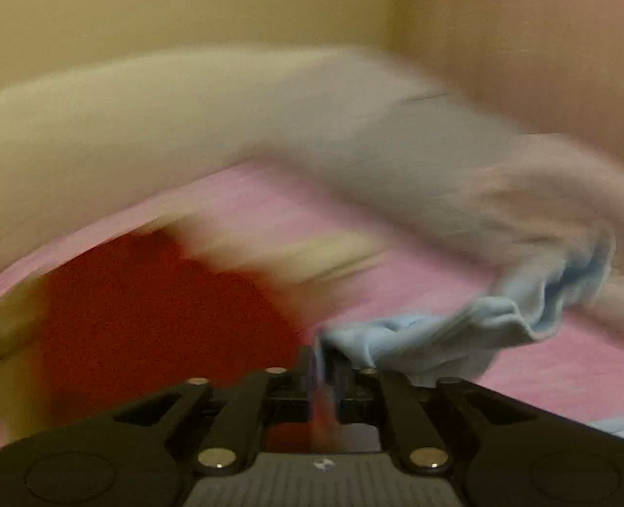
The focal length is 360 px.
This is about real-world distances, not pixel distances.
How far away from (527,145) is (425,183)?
8.55 inches

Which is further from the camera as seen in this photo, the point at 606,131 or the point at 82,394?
the point at 606,131

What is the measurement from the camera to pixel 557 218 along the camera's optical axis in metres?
0.43

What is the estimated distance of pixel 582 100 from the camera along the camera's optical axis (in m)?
1.09

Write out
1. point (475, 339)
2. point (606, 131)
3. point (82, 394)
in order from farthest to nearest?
point (606, 131) > point (82, 394) > point (475, 339)

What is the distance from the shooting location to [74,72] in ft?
1.68

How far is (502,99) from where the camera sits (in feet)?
4.37

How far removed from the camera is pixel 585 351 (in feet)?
1.20

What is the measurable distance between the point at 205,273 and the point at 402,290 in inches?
10.13

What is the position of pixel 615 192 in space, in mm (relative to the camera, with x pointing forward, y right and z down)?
(387, 446, -96)

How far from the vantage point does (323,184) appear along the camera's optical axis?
2.177 feet

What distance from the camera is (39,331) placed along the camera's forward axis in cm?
29.6

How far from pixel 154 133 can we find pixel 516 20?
4.815 ft

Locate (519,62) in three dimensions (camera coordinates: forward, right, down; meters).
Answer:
(1.199, 0.880, -0.832)

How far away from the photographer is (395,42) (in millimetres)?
1378

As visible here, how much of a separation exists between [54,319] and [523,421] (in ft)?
1.33

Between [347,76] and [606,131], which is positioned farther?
[606,131]

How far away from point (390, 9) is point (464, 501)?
5.360 feet

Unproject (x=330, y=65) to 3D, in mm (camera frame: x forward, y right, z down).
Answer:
(752, 40, -436)

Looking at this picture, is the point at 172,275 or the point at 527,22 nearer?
the point at 172,275

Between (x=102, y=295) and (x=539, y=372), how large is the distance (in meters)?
0.50

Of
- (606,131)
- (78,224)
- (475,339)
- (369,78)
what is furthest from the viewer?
(606,131)

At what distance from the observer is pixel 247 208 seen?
614mm
